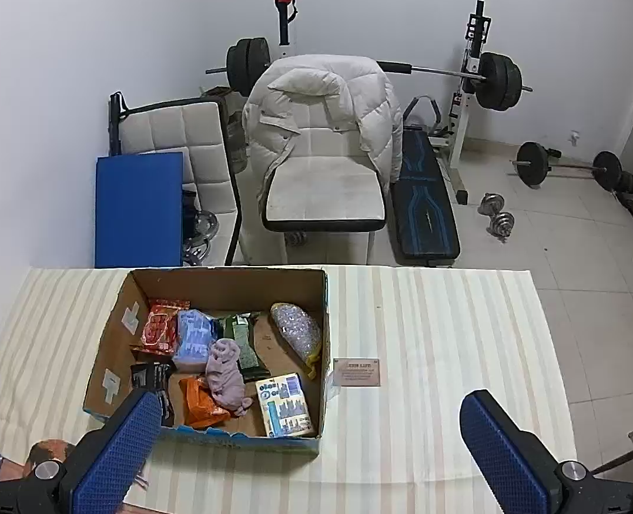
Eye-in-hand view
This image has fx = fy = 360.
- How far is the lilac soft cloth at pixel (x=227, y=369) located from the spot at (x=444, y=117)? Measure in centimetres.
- It comes to 208.4 cm.
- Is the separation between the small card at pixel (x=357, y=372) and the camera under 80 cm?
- yep
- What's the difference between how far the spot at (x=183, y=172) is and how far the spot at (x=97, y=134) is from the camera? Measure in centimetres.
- 18.6 cm farther.
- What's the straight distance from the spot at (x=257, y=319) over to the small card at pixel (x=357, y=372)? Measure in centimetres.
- Estimated: 18.7 cm.
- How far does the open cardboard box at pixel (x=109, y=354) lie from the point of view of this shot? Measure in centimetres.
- I'd say 47.2 cm.
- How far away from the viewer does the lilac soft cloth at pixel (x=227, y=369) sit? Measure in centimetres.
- 46.5 cm from the camera.
